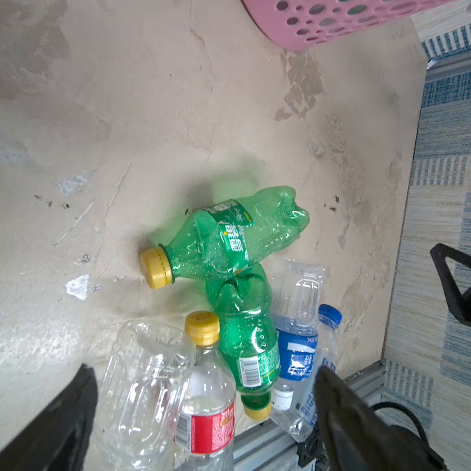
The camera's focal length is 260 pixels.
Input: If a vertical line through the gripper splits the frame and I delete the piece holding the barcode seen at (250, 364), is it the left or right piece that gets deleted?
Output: Right.
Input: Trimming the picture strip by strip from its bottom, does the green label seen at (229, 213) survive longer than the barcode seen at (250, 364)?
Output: Yes.
